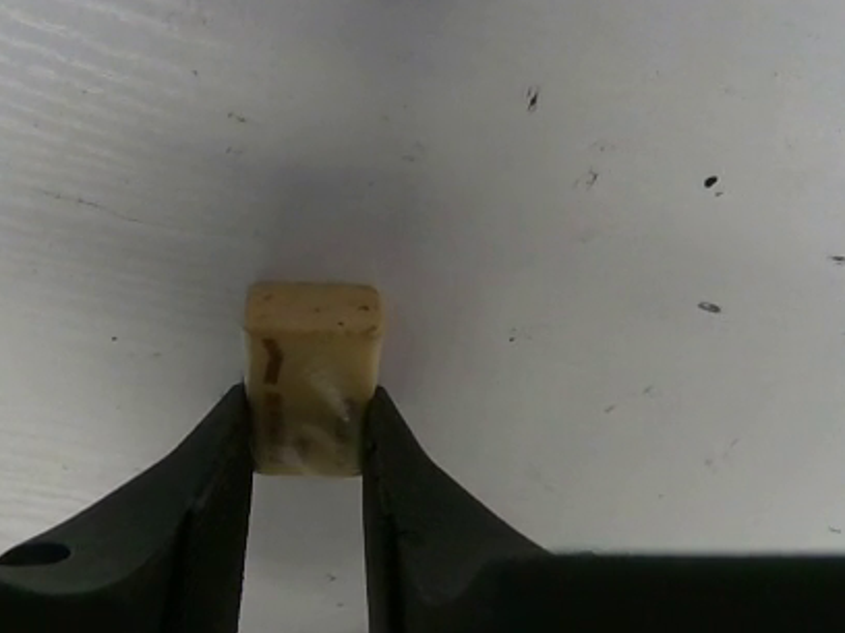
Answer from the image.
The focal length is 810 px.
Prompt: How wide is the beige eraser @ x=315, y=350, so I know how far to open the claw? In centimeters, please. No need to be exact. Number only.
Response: 2

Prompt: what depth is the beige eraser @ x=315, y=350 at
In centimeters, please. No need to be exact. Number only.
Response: 13

